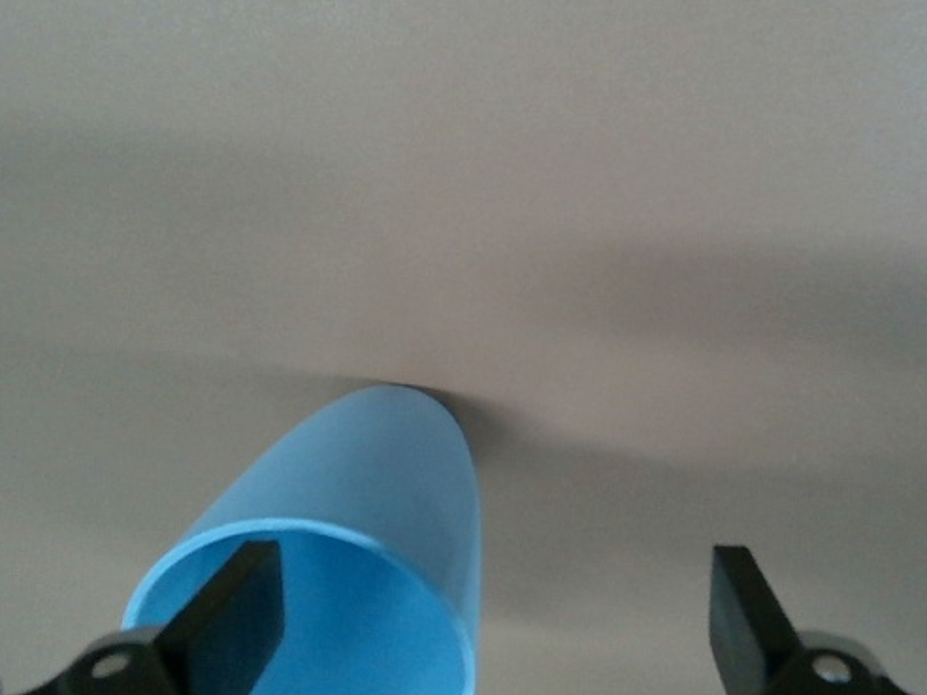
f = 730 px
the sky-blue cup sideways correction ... left: 3cm
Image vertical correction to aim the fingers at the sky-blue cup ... up
